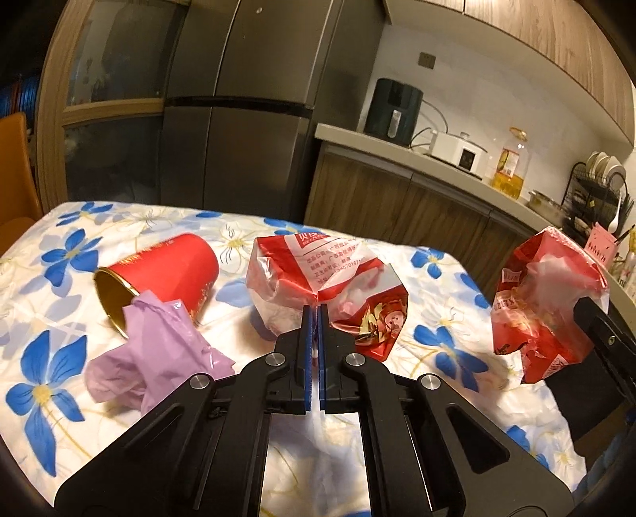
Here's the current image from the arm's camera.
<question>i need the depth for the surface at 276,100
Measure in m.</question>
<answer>0.617 meters.</answer>
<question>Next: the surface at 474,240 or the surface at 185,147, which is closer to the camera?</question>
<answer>The surface at 474,240.</answer>
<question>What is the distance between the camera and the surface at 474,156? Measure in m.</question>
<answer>0.762 meters.</answer>
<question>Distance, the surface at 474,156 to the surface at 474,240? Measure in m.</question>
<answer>0.367 meters.</answer>
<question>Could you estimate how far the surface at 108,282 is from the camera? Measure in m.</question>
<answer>0.119 meters.</answer>
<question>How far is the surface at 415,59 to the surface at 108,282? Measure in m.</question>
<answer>1.470 meters.</answer>
